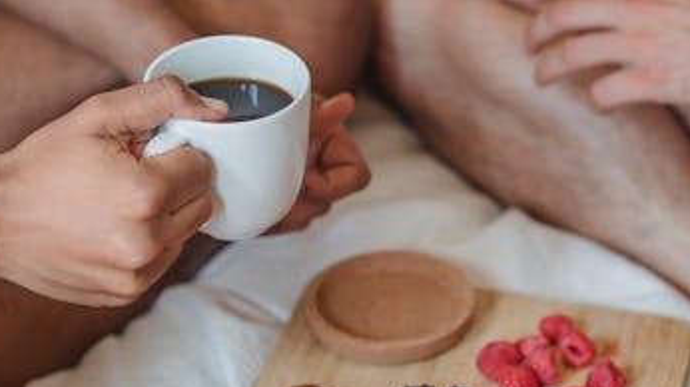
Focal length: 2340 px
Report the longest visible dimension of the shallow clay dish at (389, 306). 0.10 meters
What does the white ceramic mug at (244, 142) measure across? 0.08 meters
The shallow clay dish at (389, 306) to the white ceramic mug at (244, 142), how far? 0.28 meters
